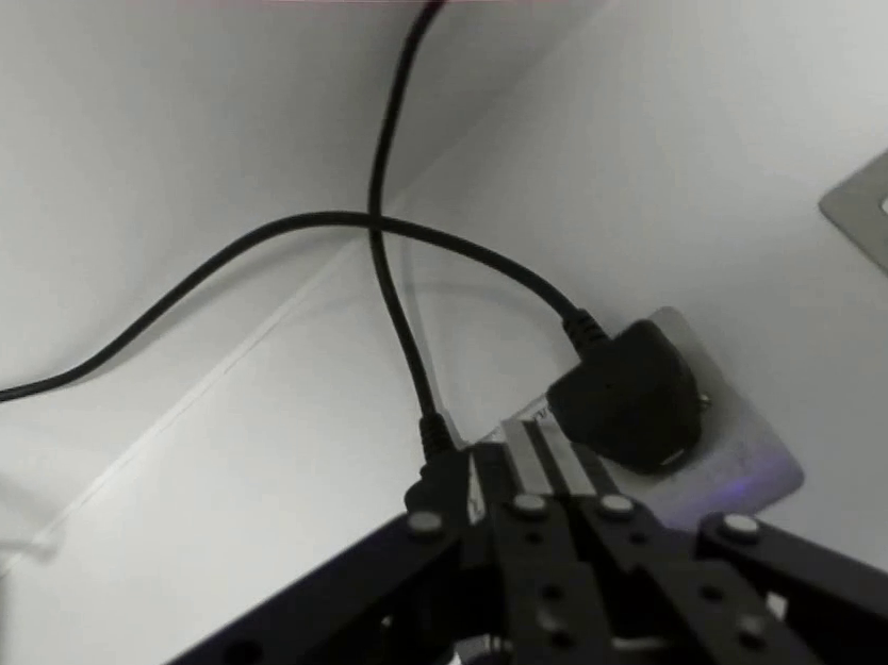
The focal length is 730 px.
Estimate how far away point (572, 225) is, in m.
0.334
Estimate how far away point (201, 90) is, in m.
0.339
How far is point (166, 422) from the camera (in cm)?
49.9
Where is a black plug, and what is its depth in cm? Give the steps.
Position in the image: (623, 400)
Edge pixels: (587, 348), (674, 460)
Size in the image = sqrt((674 - 587)^2 + (460 - 348)^2) = 142 px
Actual size: about 5.2 cm
Depth = focal length * actual size / size in the image = 730 * 5.2 / 142 = 26.7 cm
